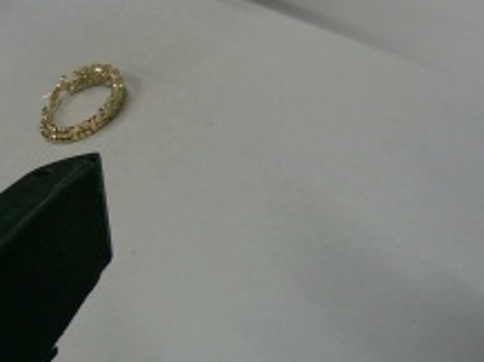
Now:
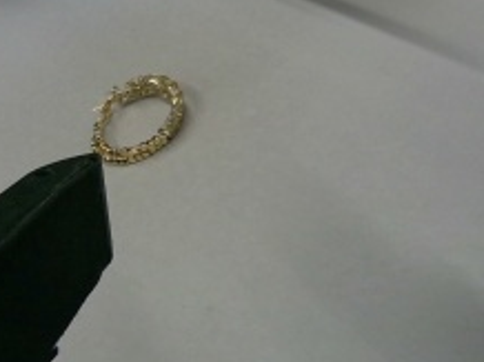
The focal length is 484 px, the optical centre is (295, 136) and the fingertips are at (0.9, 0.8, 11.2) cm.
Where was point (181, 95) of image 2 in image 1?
[122, 80]
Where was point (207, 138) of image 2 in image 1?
[145, 117]
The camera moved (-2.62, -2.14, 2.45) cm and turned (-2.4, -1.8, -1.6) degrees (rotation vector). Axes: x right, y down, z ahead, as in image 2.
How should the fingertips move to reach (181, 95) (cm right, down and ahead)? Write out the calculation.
Match in image 1: (122, 80)
Lens distortion: small
Corrected for the turn = (122, 80) rotated by (2.4, 1.8, 1.6) degrees = (140, 55)
Parallax in x = 140 − 181 = -41 px
Pixels from centre = 140 − 295 = -155 px
Depth = (focal length × move right − pixels from centre × move ahead) / parallax = (484 × (-2.62) − (-155) × 2.45) / (-41) = (-1268.08 − (-379.75)) / (-41) = -888.33 / (-41) = 21.7 cm
Right of the camera = (x − centre x) × depth / focal length = (181 − 295) × 21.7 / 484 = -5.1 cm
Down from the camera = (y − centre y) × depth / focal length = (95 − 136) × 21.7 / 484 = -1.8 cm
Offset = (right, down, depth) − fingertips = (-5.1, -1.8, 21.7) − (0.9, 0.8, 11.2) = (-6.0, -2.6, 10.5) cm
If I closed now, would that point be between the fingertips? no
